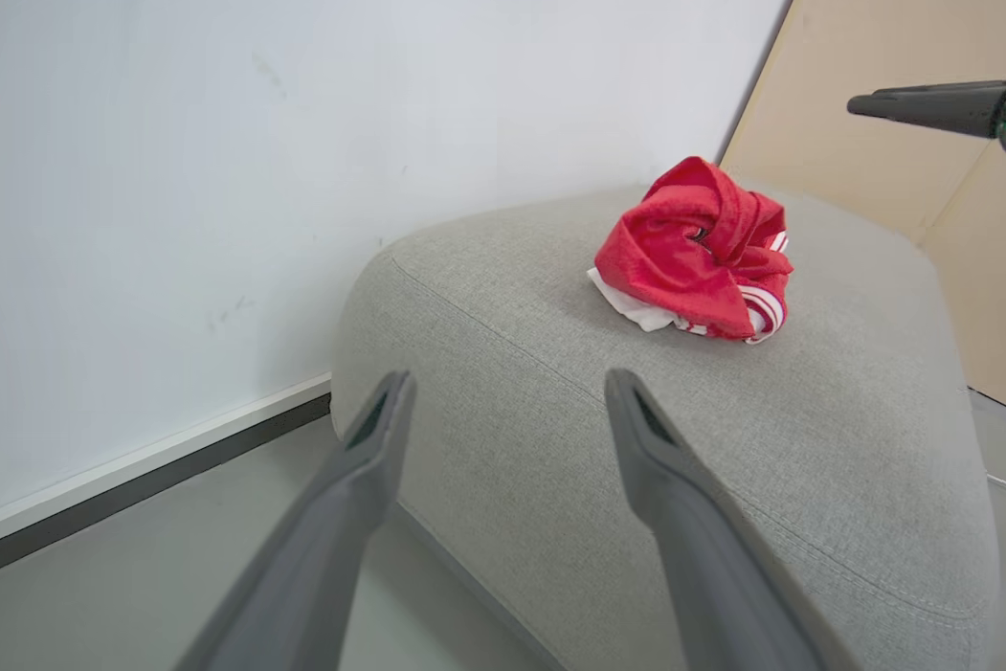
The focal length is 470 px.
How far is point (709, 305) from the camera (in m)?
0.341
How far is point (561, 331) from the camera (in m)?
0.361
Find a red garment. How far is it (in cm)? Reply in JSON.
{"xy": [690, 256], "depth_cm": 34.4}
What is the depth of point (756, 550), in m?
0.062
